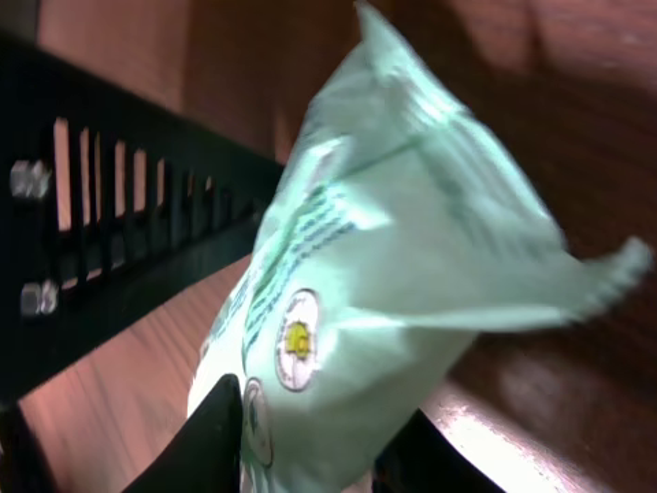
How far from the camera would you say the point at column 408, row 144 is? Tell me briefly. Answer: The distance between the lens and the point at column 408, row 144 is 9 cm.
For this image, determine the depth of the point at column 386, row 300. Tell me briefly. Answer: The camera sees the point at column 386, row 300 at a depth of 8 cm.
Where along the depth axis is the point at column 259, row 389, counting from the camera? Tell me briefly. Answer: The z-distance from the camera to the point at column 259, row 389 is 8 cm.
